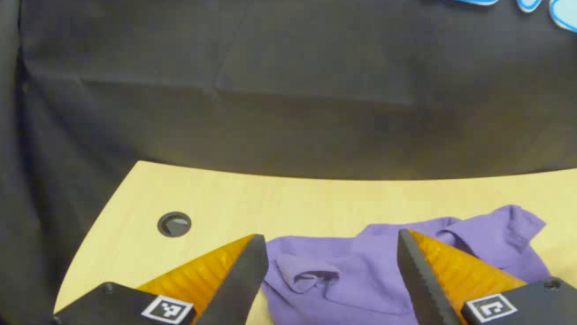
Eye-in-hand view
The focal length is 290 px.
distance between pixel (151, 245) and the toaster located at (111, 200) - Not in this picture.
pixel (226, 142) or the purple garment located at (367, 299) in front - The purple garment located at (367, 299).
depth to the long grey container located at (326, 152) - No long grey container in this image.
pale wooden table (x, y) - (225, 206)
